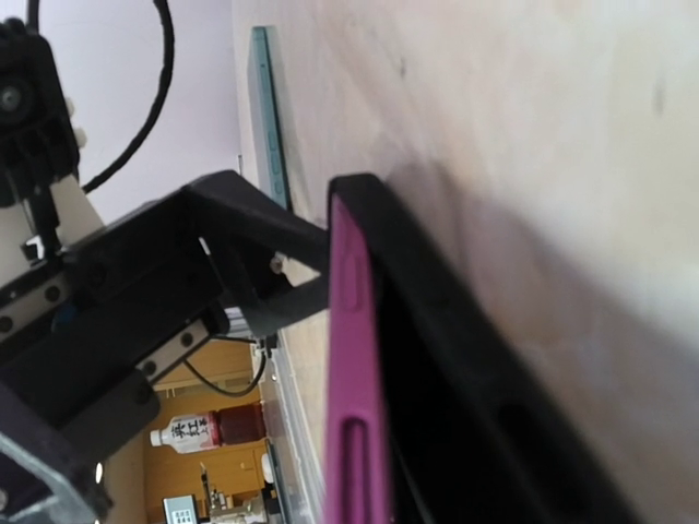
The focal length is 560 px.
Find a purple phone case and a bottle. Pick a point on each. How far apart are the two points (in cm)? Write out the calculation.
Purple phone case: pixel (357, 485), depth ~ 6.1 cm
Bottle: pixel (202, 431), depth ~ 103.2 cm
Gap across the image ~ 40.7 cm
Depth gap = 103.2 - 6.1 = 97.1 cm
Straight-line distance = sqrt(gap across the image**2 + depth gap**2) = sqrt(40.7**2 + 97.1**2) = 105.3 cm
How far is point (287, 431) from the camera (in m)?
0.538
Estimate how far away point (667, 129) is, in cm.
4.9
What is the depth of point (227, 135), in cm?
74.4
